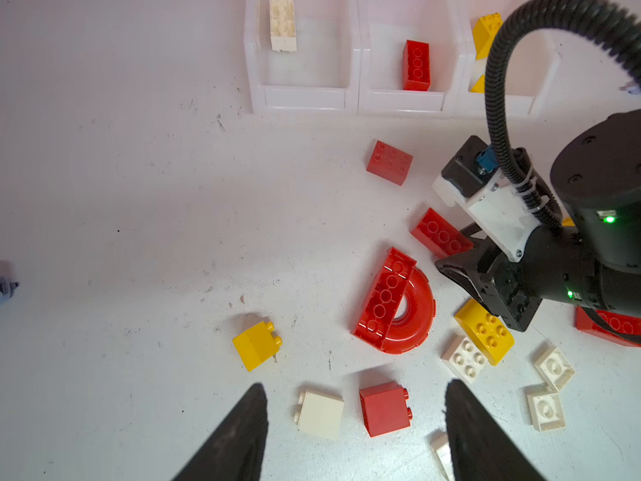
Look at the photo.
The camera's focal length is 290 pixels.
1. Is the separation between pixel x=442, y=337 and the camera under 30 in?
Yes
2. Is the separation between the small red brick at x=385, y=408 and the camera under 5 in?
No
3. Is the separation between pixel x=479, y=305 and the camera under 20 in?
Yes
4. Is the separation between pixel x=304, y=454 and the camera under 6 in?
No
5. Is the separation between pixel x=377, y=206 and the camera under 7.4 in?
No
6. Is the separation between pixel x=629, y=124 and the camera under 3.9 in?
No
